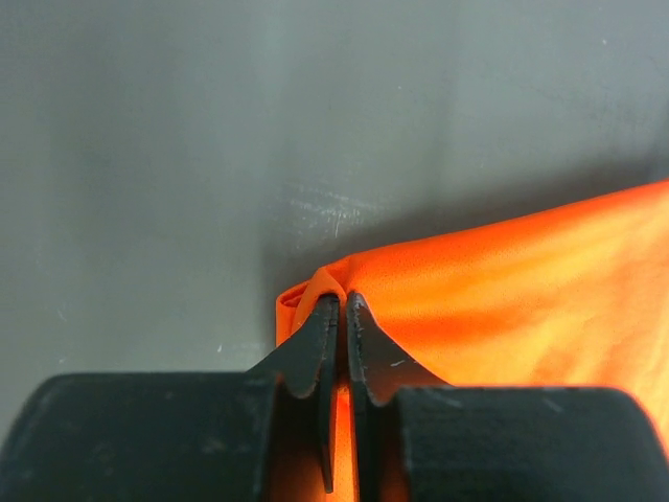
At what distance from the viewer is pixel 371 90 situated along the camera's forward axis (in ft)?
0.534

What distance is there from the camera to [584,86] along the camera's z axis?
0.678 ft

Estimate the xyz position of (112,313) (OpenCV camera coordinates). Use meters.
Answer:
(-0.080, 0.022, 0.142)

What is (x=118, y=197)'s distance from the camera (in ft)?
0.447

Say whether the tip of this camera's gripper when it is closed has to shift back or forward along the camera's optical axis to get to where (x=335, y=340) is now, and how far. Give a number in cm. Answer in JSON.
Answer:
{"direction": "back", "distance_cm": 4.9}

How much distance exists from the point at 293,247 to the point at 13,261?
9.2 centimetres

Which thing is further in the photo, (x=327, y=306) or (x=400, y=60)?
(x=400, y=60)

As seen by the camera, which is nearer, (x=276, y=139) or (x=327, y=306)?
(x=327, y=306)

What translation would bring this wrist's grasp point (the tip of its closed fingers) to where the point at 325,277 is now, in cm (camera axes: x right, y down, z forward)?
(-0.6, -1.0, 0.2)

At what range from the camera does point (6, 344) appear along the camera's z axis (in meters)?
0.132

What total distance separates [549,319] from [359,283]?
4.01 inches

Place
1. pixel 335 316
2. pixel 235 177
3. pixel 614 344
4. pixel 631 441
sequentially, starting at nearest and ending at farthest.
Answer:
pixel 631 441 < pixel 335 316 < pixel 235 177 < pixel 614 344

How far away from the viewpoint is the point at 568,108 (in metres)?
0.205

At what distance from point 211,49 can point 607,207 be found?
186mm

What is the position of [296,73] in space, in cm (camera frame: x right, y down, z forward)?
(-1.6, -6.6, 15.0)

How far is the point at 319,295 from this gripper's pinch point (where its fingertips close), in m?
0.010

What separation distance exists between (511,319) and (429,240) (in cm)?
5.7

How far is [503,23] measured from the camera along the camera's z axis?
0.591 ft

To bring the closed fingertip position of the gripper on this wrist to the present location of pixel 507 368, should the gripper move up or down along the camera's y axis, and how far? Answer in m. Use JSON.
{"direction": "down", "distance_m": 0.035}

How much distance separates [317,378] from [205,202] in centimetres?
9.4

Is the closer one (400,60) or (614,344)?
(400,60)

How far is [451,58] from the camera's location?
174mm

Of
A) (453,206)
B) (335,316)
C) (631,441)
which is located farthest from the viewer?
(453,206)

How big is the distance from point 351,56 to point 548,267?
12.6 centimetres

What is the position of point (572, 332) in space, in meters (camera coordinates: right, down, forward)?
(0.115, 0.040, 0.200)

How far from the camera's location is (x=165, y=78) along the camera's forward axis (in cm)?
13.4

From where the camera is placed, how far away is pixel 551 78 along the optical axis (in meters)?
0.197
